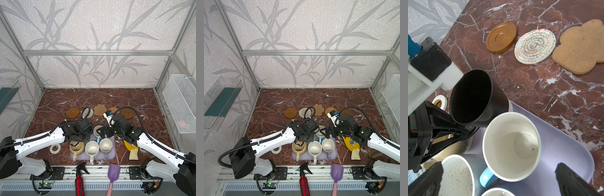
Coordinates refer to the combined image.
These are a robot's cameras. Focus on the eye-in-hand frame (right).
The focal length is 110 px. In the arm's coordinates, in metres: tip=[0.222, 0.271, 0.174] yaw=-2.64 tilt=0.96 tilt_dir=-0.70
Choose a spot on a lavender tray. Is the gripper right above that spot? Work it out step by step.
Lavender tray: pixel (567, 140)
Spot straight below the gripper: (532, 159)
Offset right in the image ≈ 0.068 m
Offset up in the image ≈ 0.030 m
Image right, in the arm's axes = (cos(yaw), sin(yaw)) = (cos(-2.64), sin(-2.64)) = (-0.877, -0.481)
Image up, in the arm's axes = (-sin(yaw), cos(yaw)) = (0.481, -0.877)
Move = offset right * image right + offset up * image up = 0.068 * (-0.877, -0.481) + 0.030 * (0.481, -0.877) = (-0.045, -0.059) m
New position = tip + move = (0.222, 0.271) + (-0.045, -0.059) = (0.177, 0.212) m
Length of the move = sqrt((-0.045)^2 + (-0.059)^2) = 0.074 m
Lined up (within 0.02 m)? 0.074 >= 0.02, so no
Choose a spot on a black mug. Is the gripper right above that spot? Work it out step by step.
Black mug: pixel (470, 98)
Spot straight below the gripper: (532, 159)
Offset right in the image ≈ -0.096 m
Offset up in the image ≈ 0.108 m
Image right, in the arm's axes = (cos(yaw), sin(yaw)) = (cos(-2.64), sin(-2.64)) = (-0.877, -0.481)
Image up, in the arm's axes = (-sin(yaw), cos(yaw)) = (0.481, -0.877)
Move = offset right * image right + offset up * image up = -0.096 * (-0.877, -0.481) + 0.108 * (0.481, -0.877) = (0.136, -0.049) m
New position = tip + move = (0.222, 0.271) + (0.136, -0.049) = (0.358, 0.222) m
Length of the move = sqrt(0.136^2 + (-0.049)^2) = 0.145 m
Lined up (within 0.02 m)? 0.145 >= 0.02, so no
